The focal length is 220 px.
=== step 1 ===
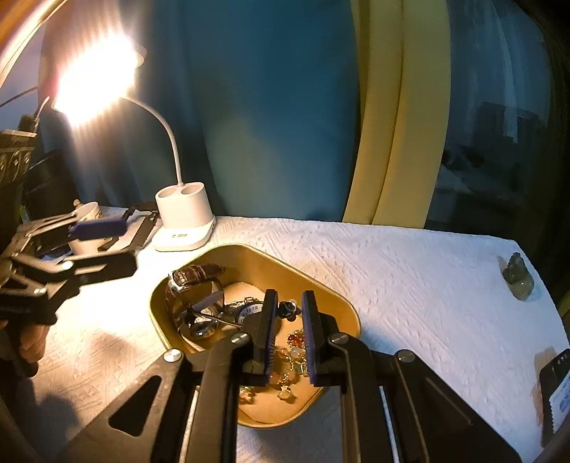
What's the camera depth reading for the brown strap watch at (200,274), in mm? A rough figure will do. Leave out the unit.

167

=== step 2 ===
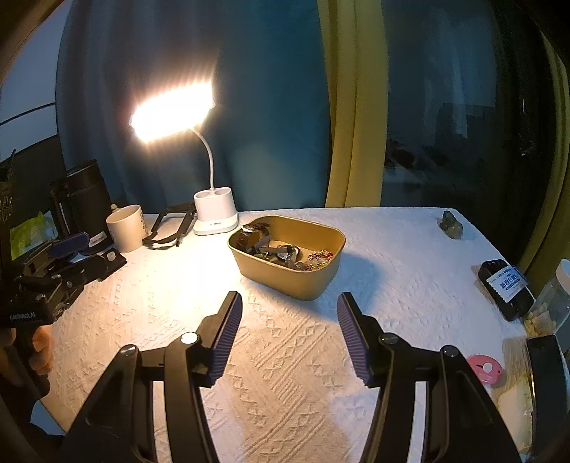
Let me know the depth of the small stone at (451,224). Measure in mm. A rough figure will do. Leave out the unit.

375

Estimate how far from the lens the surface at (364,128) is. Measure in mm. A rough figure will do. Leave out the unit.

382

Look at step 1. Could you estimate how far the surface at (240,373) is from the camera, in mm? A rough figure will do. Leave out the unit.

68

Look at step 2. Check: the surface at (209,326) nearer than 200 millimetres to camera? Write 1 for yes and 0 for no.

1

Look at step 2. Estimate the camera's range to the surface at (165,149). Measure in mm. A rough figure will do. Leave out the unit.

476

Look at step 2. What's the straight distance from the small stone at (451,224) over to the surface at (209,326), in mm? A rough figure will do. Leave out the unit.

488

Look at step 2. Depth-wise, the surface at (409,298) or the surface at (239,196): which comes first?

surface at (409,298)

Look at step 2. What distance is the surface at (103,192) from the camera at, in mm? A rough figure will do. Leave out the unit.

406

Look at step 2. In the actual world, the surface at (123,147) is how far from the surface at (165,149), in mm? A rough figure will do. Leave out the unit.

176

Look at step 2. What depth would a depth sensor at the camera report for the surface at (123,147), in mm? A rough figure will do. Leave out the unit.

473

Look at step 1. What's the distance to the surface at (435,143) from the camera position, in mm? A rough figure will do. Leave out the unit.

216

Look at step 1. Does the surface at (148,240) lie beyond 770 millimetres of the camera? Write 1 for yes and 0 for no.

0

